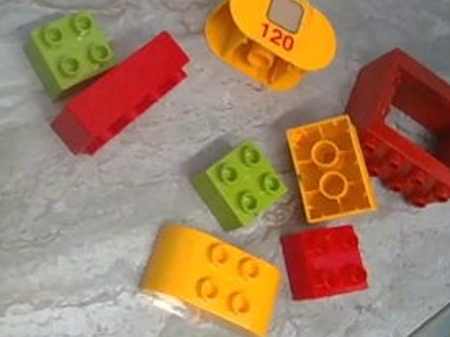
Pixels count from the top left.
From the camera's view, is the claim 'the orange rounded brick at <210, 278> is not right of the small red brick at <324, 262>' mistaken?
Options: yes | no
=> no
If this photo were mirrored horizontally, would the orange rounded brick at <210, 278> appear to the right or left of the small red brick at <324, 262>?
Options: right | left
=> right
